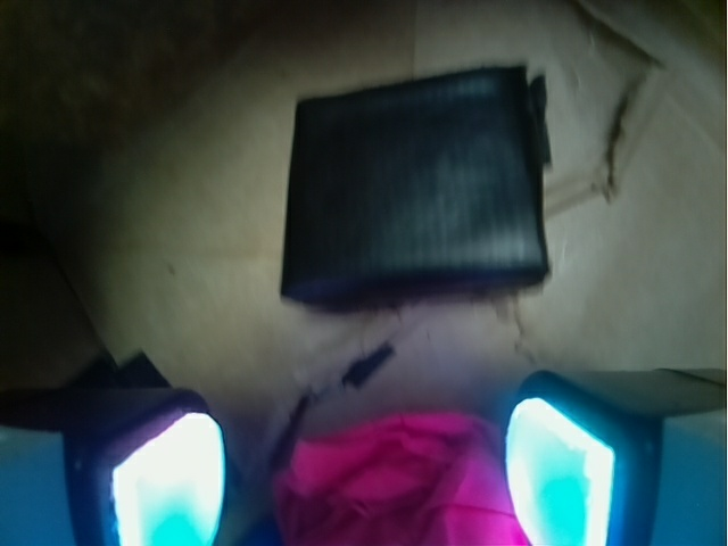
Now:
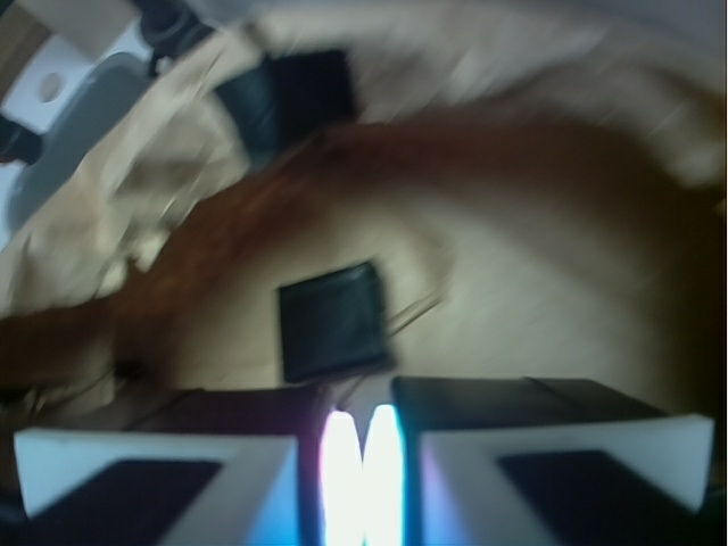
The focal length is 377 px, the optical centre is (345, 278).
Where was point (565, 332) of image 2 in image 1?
out of view
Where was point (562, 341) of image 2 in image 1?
out of view
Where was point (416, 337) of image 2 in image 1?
[593, 280]
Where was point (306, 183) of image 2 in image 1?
out of view
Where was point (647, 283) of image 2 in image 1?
out of view
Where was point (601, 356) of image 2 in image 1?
out of view
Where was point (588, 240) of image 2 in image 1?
out of view
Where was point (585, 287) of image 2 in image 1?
out of view
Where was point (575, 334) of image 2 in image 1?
out of view
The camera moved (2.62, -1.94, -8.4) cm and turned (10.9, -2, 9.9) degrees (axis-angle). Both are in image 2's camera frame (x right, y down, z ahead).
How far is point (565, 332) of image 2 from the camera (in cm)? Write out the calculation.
In image 1: out of view, so can't triangulate
Estimated depth ≈ 14.4 cm
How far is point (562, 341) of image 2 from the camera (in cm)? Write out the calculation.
In image 1: out of view, so can't triangulate
Estimated depth ≈ 14.4 cm
